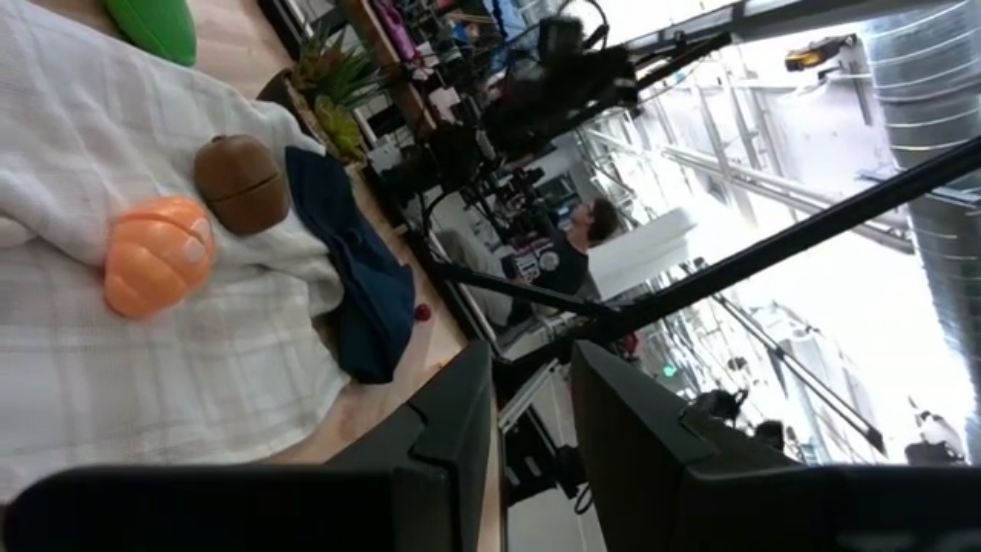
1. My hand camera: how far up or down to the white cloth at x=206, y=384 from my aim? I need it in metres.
down by 0.09
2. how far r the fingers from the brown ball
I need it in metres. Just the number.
0.29
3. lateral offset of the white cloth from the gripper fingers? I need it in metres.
left by 0.17
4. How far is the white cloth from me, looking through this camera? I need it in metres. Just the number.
0.27
